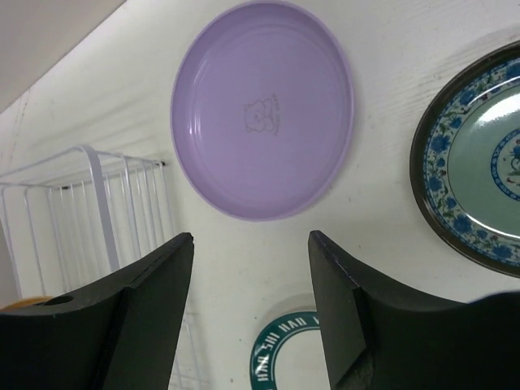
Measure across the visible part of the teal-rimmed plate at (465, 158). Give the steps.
Physical span ≈ 12.6 cm
Opposite edges: (465, 69), (465, 255)
Span in pixels = 255 - 69 = 186 px
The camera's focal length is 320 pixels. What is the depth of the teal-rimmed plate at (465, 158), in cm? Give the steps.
Depth = focal length × physical span / span in pixels = 320 × 12.6 / 186 = 21.7 cm
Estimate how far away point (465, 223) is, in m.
0.23
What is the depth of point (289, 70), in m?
0.30
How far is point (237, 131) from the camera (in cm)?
33.5
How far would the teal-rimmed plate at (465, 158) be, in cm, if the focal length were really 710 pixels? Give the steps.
Depth = focal length × physical span / span in pixels = 710 × 12.6 / 186 = 48.1 cm
